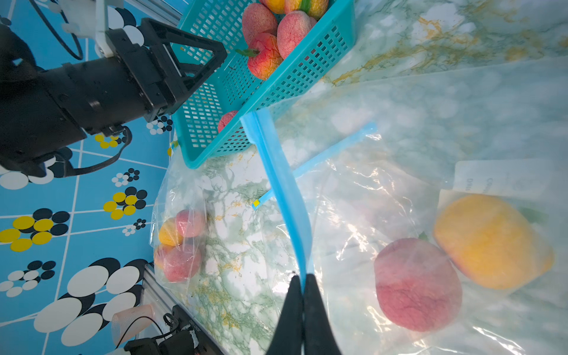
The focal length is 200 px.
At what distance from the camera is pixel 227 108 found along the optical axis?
44.2 centimetres

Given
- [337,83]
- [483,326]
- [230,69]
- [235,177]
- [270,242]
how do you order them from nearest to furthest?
[483,326], [337,83], [270,242], [235,177], [230,69]

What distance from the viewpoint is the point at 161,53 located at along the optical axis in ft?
0.59

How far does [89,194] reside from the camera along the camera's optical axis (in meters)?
0.50

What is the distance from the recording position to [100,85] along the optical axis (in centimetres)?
17.7

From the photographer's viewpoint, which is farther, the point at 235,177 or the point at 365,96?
the point at 235,177

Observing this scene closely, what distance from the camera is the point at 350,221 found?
27.9 cm

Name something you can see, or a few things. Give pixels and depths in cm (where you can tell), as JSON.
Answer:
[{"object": "clear zip-top bag", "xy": [353, 214]}, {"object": "yellow peach", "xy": [491, 243], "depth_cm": 18.2}]

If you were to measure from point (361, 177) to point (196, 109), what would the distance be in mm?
331

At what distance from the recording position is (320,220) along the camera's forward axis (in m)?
0.30

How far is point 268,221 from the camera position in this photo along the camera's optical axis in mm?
359

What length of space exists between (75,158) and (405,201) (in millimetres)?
702

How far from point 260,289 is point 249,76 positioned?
39.0cm

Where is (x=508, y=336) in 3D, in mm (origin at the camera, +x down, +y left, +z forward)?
(148, -206, 191)

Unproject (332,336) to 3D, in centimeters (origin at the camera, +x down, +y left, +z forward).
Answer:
(4.9, -1.2, 6.4)

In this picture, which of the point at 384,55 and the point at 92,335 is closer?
the point at 384,55

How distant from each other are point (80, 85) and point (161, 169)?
51.9 centimetres

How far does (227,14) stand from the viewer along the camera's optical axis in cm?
38.6
